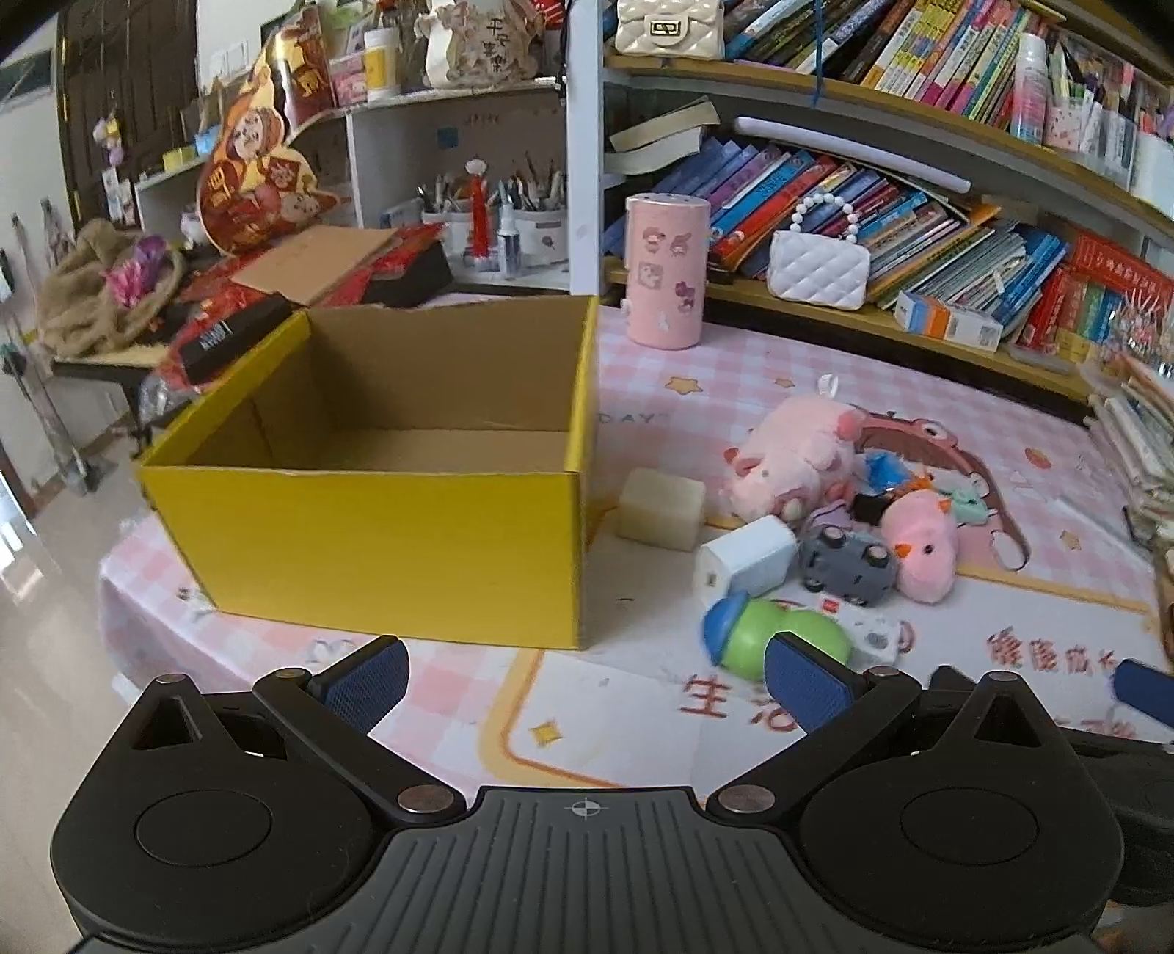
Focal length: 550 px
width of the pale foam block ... 2 inches
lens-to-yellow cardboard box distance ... 9 inches
